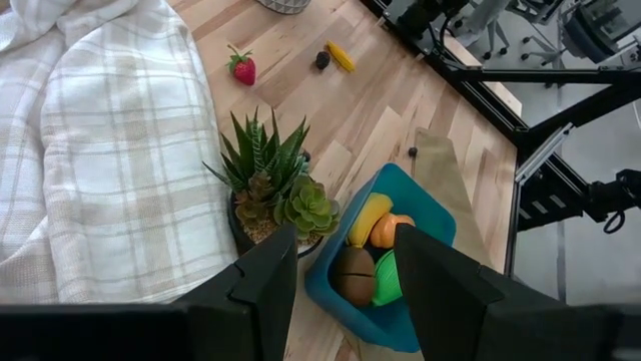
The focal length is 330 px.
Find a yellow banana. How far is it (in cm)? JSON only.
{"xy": [337, 51], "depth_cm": 54.4}
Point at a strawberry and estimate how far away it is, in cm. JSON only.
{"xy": [241, 65], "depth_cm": 41.6}
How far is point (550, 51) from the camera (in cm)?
324.3
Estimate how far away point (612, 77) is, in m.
0.577
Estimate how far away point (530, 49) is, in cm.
327.6
